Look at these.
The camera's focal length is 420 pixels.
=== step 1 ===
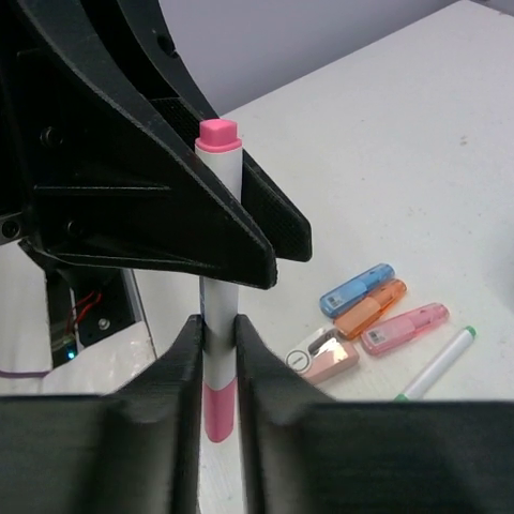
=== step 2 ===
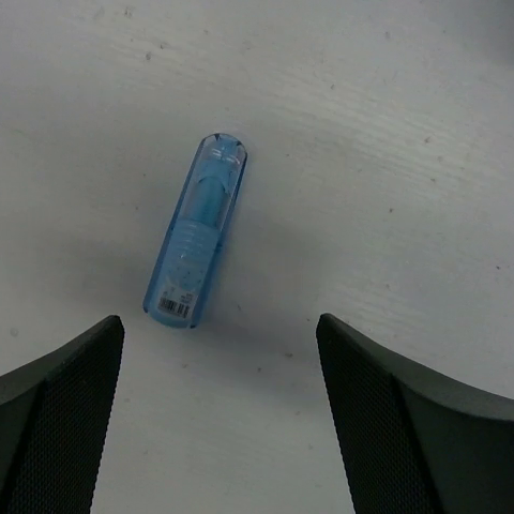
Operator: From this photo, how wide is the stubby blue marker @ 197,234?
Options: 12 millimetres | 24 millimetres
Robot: 24 millimetres
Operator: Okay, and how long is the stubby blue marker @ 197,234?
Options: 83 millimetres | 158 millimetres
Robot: 83 millimetres
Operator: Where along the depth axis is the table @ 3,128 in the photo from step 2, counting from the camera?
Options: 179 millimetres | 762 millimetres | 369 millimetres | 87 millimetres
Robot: 179 millimetres
